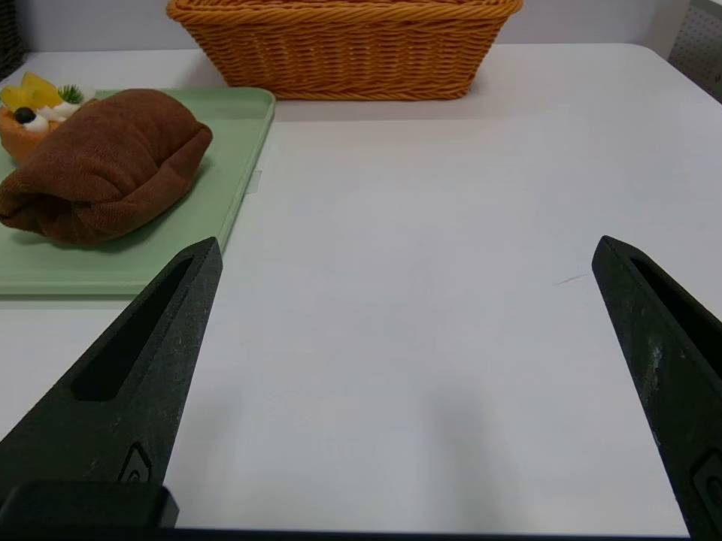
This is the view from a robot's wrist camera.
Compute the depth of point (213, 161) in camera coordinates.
0.370 m.
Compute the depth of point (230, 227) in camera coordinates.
0.303 m.
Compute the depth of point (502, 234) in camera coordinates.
0.296 m.
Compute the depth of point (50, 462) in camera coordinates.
0.061 m.
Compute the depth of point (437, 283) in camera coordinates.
0.265 m.
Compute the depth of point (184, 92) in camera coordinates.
0.453 m.
